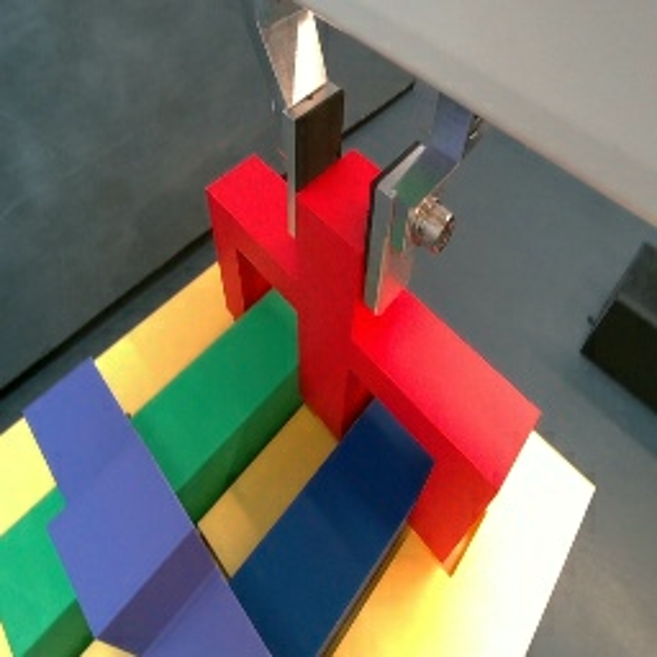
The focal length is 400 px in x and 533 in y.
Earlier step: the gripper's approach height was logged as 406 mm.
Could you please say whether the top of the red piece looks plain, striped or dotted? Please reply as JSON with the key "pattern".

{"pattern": "plain"}

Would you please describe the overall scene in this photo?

A two-fingered metal gripper is positioned around the upright part of a red piece in a colorful block assembly. The assembly also has green, dark blue and purple-blue pieces on a yellow base. It stands above a grey floor, with a dark surface in the background.

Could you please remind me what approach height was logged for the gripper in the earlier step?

The logged approach height was 406 mm.

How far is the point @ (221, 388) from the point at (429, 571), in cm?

Close to 11.3 centimeters.

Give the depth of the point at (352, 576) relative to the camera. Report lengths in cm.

About 14.5 centimeters from the camera.

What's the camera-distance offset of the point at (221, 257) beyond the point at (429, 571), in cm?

3.2 centimeters, approximately.

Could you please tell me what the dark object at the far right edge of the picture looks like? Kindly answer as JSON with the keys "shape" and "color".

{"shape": "box-like", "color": "black"}

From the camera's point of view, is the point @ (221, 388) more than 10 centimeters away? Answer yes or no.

yes

